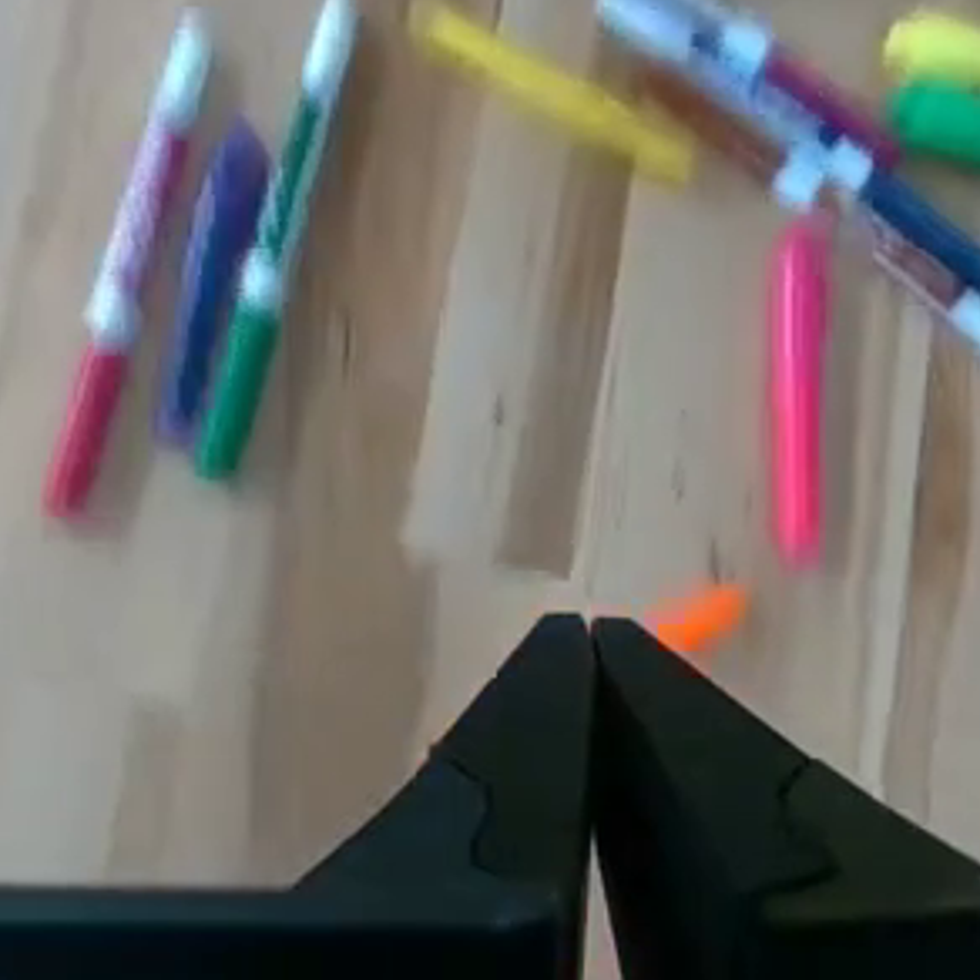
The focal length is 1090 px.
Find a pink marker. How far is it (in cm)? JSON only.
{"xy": [807, 243], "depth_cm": 29.5}
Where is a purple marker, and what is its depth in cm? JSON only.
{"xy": [233, 196], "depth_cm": 28.4}
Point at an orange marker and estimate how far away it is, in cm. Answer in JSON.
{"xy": [693, 622], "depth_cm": 27.5}
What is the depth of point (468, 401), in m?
0.286
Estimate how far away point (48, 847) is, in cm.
26.2
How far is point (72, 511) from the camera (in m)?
0.271
